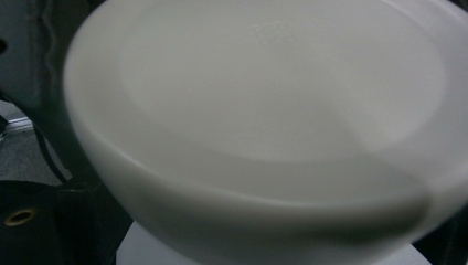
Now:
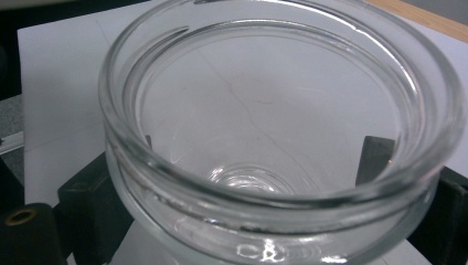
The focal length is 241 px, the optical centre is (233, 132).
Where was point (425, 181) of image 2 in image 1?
out of view
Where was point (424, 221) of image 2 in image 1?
out of view
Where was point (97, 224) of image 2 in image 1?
on the gripper
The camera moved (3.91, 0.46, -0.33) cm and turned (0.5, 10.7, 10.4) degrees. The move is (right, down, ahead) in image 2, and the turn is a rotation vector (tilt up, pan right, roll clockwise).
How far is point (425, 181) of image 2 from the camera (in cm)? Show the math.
In image 1: out of view, so can't triangulate
Depth by eye ≈ 6.8 cm
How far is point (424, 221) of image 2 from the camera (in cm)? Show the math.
In image 1: out of view, so can't triangulate
Depth by eye ≈ 7.1 cm
